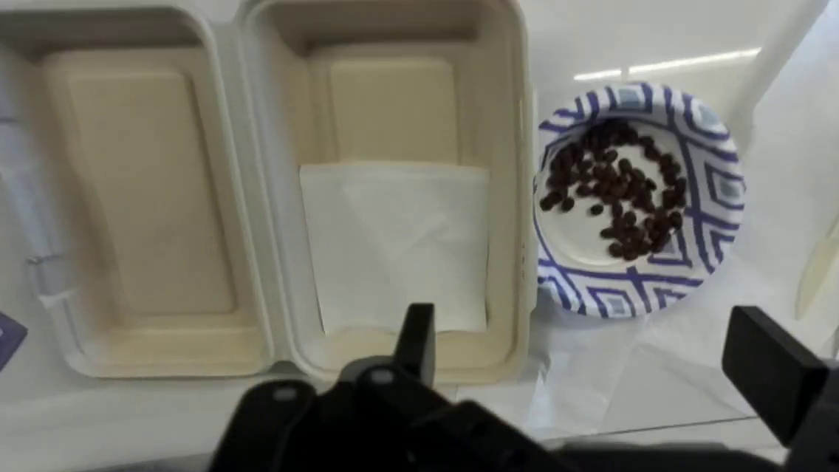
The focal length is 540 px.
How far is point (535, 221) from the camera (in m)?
0.327
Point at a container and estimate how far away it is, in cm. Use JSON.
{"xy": [343, 57], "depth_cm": 32.7}
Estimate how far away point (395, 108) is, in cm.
33.7
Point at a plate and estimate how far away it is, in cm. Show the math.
Position in the image: (605, 286)
Endpoints: (630, 84), (648, 313)
Size in the image = sqrt((648 - 630)^2 + (313 - 84)^2) = 230 px
Real size ≈ 14.6 cm
Distance from the camera = focal length * real size / size in the image = 540 * 14.6 / 230 = 34.3 cm
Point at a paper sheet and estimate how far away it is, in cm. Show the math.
Position in the image: (395, 213)
Endpoints: (310, 248), (487, 246)
Size in the image = sqrt((487 - 310)^2 + (248 - 246)^2) = 177 px
Real size ≈ 11.7 cm
Distance from the camera = focal length * real size / size in the image = 540 * 11.7 / 177 = 35.7 cm
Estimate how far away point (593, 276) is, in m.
0.376
